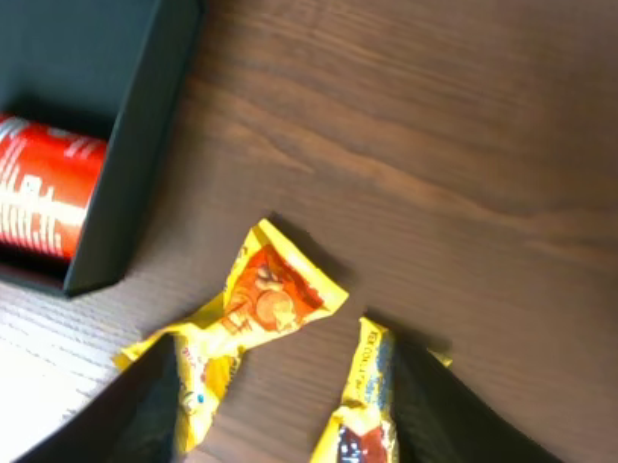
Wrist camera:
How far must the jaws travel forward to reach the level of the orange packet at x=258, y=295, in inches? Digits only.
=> 5.5
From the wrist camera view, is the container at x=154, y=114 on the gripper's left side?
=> Yes.
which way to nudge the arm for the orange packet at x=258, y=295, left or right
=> left
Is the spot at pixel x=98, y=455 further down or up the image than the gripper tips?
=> Down.
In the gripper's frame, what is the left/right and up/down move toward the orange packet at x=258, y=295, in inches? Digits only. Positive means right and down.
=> -0.4, 3.5
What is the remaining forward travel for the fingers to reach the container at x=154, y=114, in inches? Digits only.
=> 7.4
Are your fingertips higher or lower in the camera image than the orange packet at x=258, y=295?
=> Lower.
